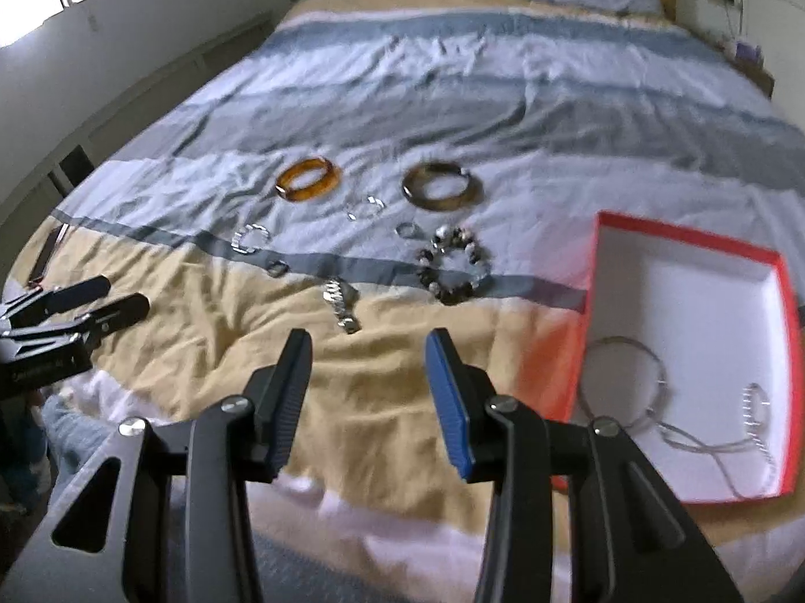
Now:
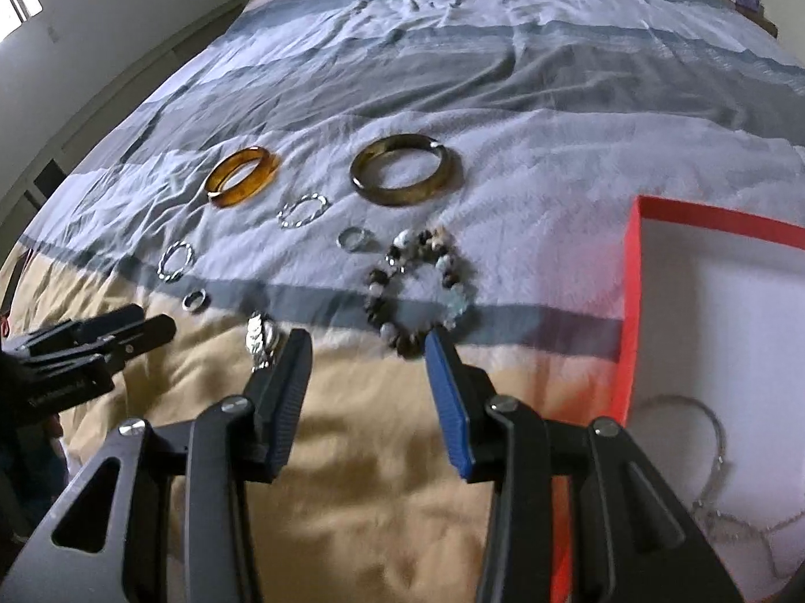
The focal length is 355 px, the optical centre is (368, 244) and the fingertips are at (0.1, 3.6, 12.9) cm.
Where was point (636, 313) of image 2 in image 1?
[594, 286]
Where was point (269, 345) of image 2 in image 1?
[346, 298]
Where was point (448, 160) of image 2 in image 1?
[473, 183]
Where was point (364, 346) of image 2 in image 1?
[418, 296]
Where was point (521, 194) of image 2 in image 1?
[523, 209]
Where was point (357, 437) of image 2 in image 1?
[417, 350]
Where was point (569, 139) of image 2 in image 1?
[560, 173]
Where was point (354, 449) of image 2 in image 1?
[414, 358]
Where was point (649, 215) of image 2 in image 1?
[607, 224]
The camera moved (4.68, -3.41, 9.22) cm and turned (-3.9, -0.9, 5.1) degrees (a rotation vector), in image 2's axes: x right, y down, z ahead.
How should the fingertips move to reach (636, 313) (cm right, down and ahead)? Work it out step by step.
Same point in image 1: (594, 286)
Lens distortion: too large to triangulate
Depth by eye ~ 11.2 cm
Right of the camera ~ 10.9 cm
Down from the camera ~ 2.8 cm
From the fingertips = (right, down, depth) - fingertips = (10.9, 2.8, 11.2) - (0.1, 3.6, 12.9) = (10.8, -0.8, -1.7) cm
Between the fingers? no
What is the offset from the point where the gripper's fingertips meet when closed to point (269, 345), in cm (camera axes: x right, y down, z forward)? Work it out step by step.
Same point in image 1: (346, 298)
Lens distortion: small
With the camera's turn undone = (346, 298) rotated by (3.9, 0.9, -5.1) degrees = (356, 275)
Shift in x = 356 - 269 = 87 px
Pixels from centre = 356 - 368 = -12 px
Depth = (focal length * move right - pixels from centre * move ahead) / shift = (355 * 4.68 - (-12) * 9.22) / 87 = (1661.4 - (-110.64)) / 87 = 1772.04 / 87 = 20.4 cm
Right of the camera ~ -6.0 cm
Down from the camera ~ 6.2 cm
From the fingertips = (right, down, depth) - fingertips = (-6.0, 6.2, 20.4) - (0.1, 3.6, 12.9) = (-6.1, 2.6, 7.5) cm
Between the fingers? no
